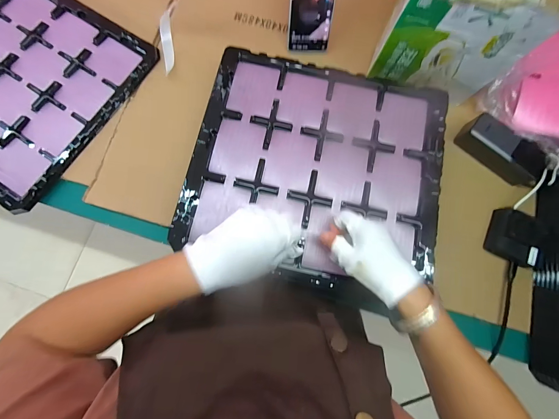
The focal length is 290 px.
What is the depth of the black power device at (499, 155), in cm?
50.7
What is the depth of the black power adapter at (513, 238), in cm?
47.8
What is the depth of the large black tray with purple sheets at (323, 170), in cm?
44.7
